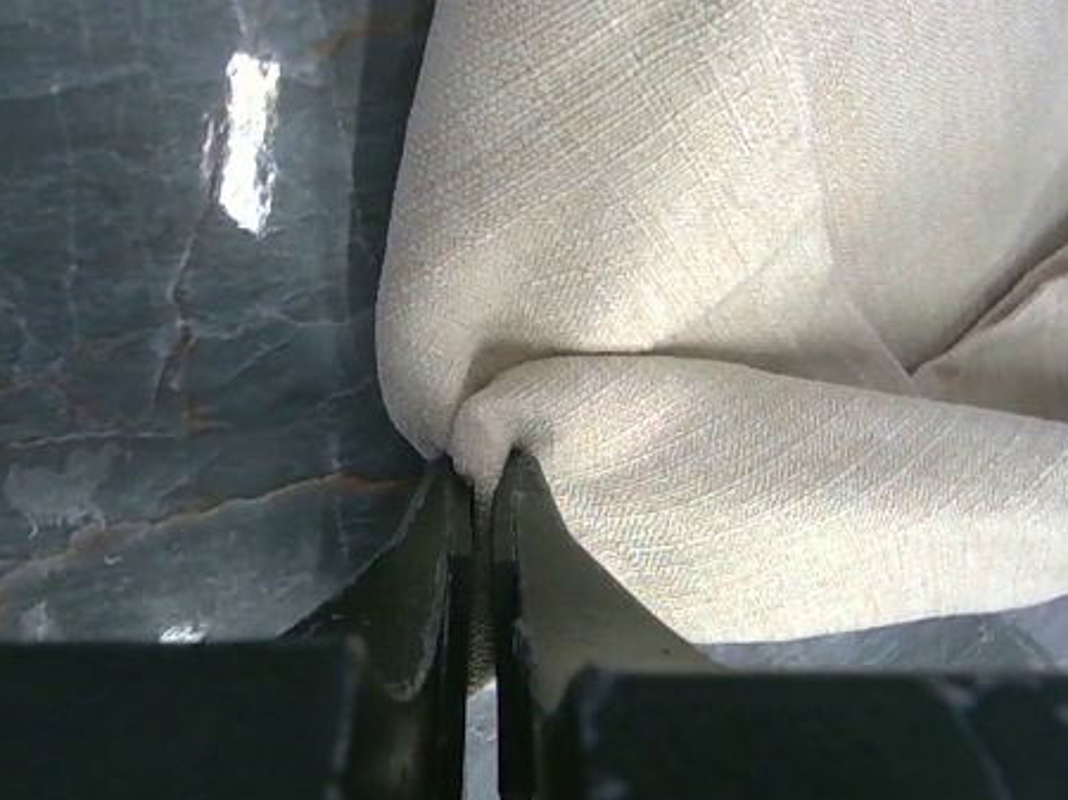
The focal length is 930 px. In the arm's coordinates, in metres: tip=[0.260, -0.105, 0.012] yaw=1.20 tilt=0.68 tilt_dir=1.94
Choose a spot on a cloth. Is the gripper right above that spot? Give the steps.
Cloth: pixel (819, 200)
Where the gripper would land: (470, 464)
Gap right in the picture ≈ 0.064 m
Gap up in the picture ≈ 0.038 m
Picture right, in the arm's axes = (cos(yaw), sin(yaw)) = (cos(1.20), sin(1.20)) = (0.362, 0.932)
Picture up, in the arm's axes = (-sin(yaw), cos(yaw)) = (-0.932, 0.362)
Move = gap right × picture right + gap up × picture up = 0.064 × (0.362, 0.932) + 0.038 × (-0.932, 0.362) = (-0.012, 0.073) m
Target = tip + move = (0.260, -0.105) + (-0.012, 0.073) = (0.248, -0.032) m
Length of the move = √((-0.012)² + 0.073²) = 0.074 m
Lined up (within 0.02 m)? 0.074 ≥ 0.02, so no
